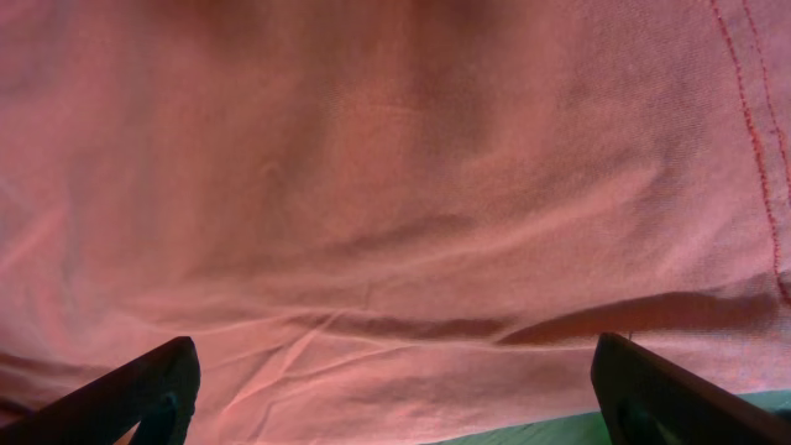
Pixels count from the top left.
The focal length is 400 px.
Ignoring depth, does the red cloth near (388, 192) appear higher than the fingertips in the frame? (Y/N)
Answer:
Y.
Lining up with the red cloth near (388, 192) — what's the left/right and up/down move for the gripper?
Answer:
2 millimetres left and 13 millimetres up should do it.
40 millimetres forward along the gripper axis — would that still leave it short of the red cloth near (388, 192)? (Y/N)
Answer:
Y
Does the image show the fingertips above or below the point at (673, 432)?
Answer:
In the image, the fingertips are above the point at (673, 432).
